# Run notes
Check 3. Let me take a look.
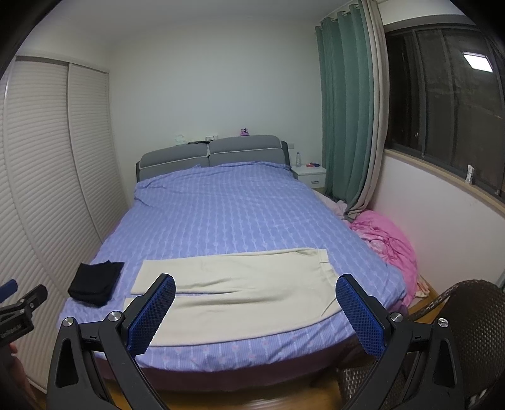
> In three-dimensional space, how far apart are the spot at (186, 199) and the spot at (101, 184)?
about 138 cm
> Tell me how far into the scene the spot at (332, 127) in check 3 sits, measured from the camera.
about 219 cm
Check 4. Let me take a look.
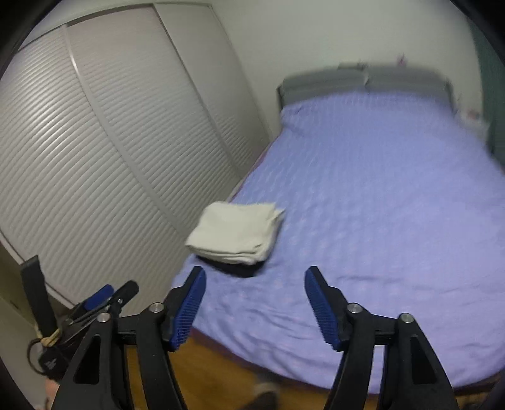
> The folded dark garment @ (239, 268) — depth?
about 68 cm
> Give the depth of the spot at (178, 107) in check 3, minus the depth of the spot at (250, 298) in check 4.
156 cm
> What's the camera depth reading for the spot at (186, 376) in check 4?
about 82 cm
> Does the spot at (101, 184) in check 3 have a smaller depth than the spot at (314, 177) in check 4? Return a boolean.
false
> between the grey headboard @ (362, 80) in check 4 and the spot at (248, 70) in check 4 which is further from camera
the spot at (248, 70) in check 4
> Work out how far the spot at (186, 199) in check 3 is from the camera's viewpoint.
about 160 cm
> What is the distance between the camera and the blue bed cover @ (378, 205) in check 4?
about 62 cm
